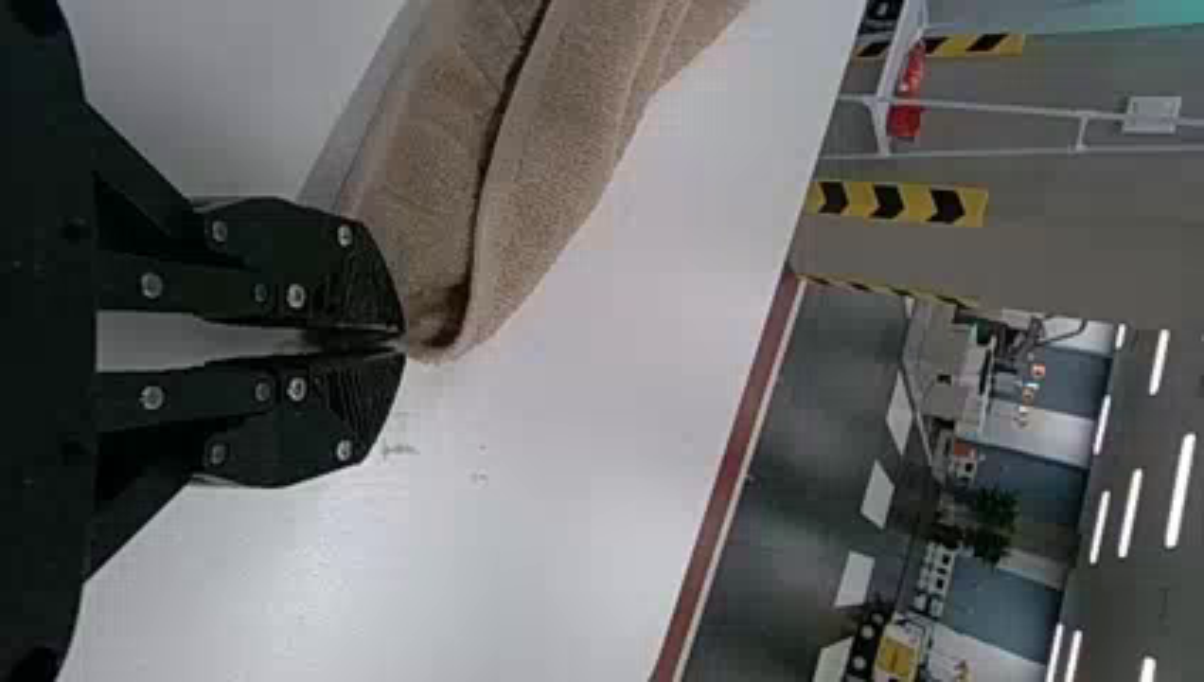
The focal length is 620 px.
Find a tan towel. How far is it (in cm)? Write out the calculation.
Position in the image: (529, 78)
Opposite edges: (413, 53), (600, 192)
Span in the image = √((600 − 413)² + (192 − 53)²) = 233 px
Physical span ≈ 10.0 cm
Distance from the camera = focal length × physical span / span in the image = 620 × 10.0 / 233 = 26.6 cm
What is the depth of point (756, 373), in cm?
290.8
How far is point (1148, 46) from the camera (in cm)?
190.4
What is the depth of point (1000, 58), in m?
2.113
